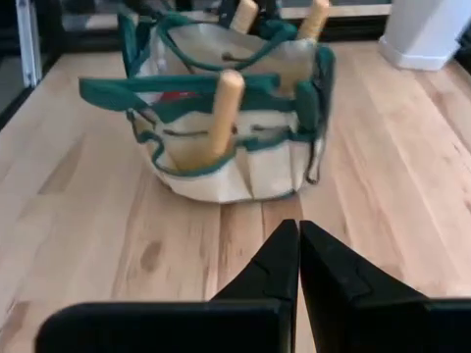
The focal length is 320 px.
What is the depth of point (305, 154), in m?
0.288
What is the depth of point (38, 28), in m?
0.543
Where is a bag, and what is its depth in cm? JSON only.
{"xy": [178, 49], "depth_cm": 30.8}
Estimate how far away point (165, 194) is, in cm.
36.0
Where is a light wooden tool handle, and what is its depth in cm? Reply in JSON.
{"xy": [230, 89], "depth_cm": 21.6}
